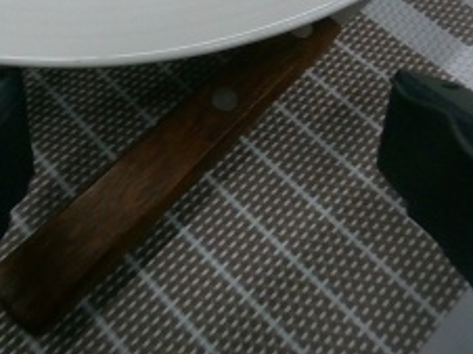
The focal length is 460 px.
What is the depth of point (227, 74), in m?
0.098
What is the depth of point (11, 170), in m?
0.082
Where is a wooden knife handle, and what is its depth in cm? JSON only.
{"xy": [72, 252], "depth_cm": 8.3}
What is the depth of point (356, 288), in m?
0.095
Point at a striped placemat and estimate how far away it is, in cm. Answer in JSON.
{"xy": [285, 271], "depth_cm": 9.7}
